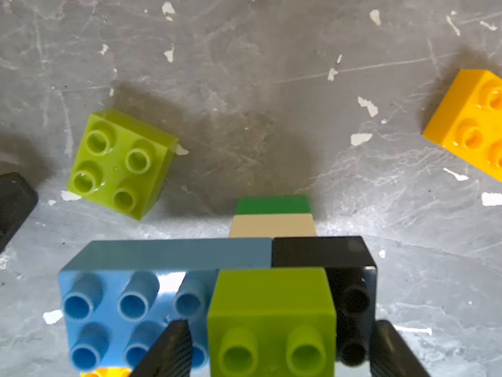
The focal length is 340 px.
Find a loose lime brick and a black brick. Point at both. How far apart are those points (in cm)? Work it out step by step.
Loose lime brick: pixel (121, 162), depth ≈ 13.6 cm
Black brick: pixel (325, 252), depth ≈ 10.9 cm
Gap across the image ≈ 8.1 cm
Depth gap = 13.6 − 10.9 = 2.7 cm
Distance = √(gap across the image² + depth gap²) = √(8.1² + 2.7²) = 8.5 cm
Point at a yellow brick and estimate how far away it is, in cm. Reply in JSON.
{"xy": [486, 124], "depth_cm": 13.6}
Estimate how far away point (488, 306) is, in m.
0.173
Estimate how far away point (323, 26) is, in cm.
14.8
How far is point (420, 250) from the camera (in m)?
0.167
